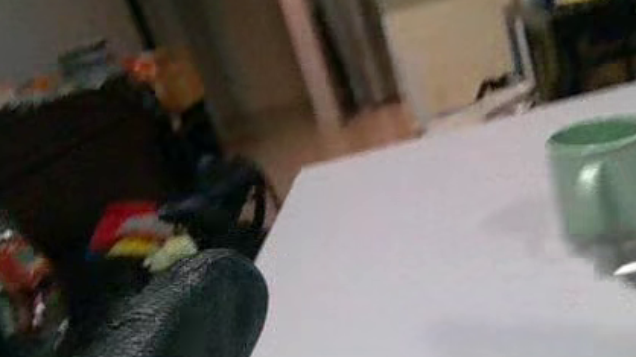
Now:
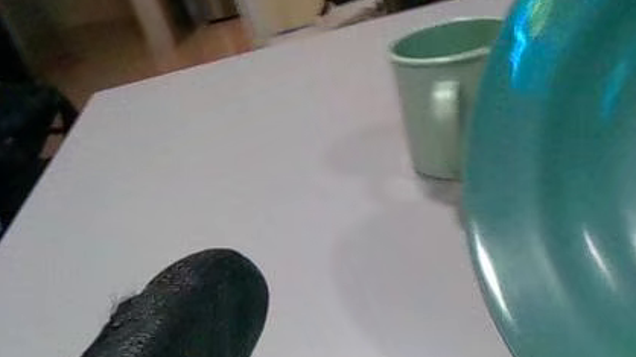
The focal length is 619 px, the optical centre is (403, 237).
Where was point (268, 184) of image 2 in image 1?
[444, 246]
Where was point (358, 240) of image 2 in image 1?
[518, 292]
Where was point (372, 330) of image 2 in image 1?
[529, 356]
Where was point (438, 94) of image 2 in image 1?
[585, 177]
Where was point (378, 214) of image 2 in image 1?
[534, 273]
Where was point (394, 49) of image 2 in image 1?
[552, 144]
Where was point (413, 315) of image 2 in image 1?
[561, 347]
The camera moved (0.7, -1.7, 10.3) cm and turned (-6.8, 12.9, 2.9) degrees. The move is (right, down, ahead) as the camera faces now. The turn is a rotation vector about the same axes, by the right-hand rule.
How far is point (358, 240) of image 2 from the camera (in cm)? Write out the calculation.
Same point in image 1: (518, 292)
Lens distortion: small
Corrected for the turn = (518, 292) rotated by (6.8, -12.9, -2.9) degrees = (378, 216)
Disparity in y = 216 − 240 = -24 px
Pixels from centre = 216 − 237 = -21 px
Depth = (focal length × move down − pixels from centre × move ahead) / disparity = (619 × (-1.7) − (-21) × 10.3) / (-24) = (-1052.3 − (-216.3)) / (-24) = -836 / (-24) = 34.8 cm
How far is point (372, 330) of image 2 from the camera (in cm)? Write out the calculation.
Same point in image 1: (529, 356)
Lens distortion: small
Corrected for the turn = (529, 356) rotated by (6.8, -12.9, -2.9) degrees = (391, 276)
Disparity in y = 276 − 330 = -54 px
Pixels from centre = 276 − 237 = 39 px
Depth = (focal length × move down − pixels from centre × move ahead) / disparity = (619 × (-1.7) − 39 × 10.3) / (-54) = (-1052.3 − 401.7) / (-54) = -1454 / (-54) = 26.9 cm
